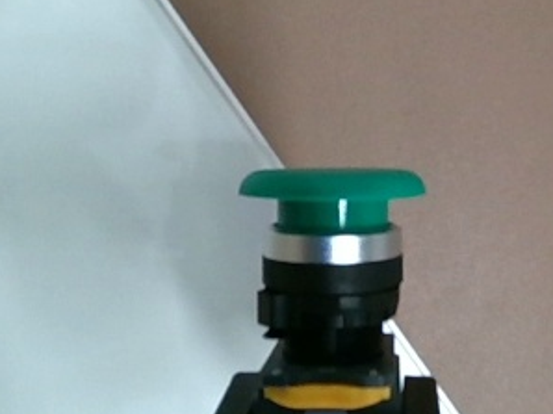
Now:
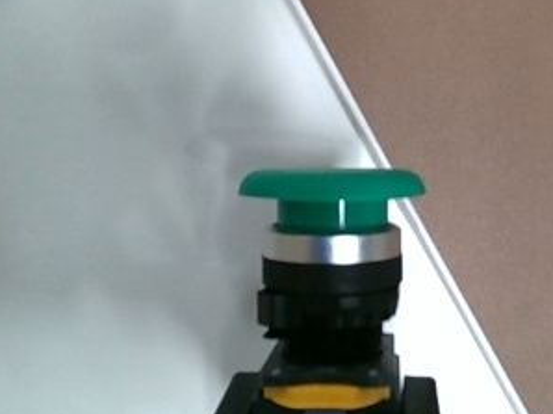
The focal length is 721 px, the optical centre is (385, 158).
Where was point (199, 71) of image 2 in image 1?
[126, 116]
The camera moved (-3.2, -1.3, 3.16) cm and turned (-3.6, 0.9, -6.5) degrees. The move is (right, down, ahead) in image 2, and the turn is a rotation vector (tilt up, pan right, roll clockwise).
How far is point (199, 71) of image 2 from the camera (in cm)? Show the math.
Same point in image 1: (126, 116)
Lens distortion: small
With the camera's turn undone = (126, 116) rotated by (3.6, -0.9, 6.5) degrees = (120, 40)
Shift in x = 120 - 199 = -79 px
Pixels from centre = 120 - 385 = -265 px
Depth = (focal length × move right - pixels from centre × move ahead) / shift = (721 × (-3.2) - (-265) × 3.16) / (-79) = (-2307.2 - (-837.4)) / (-79) = -1469.8 / (-79) = 18.6 cm
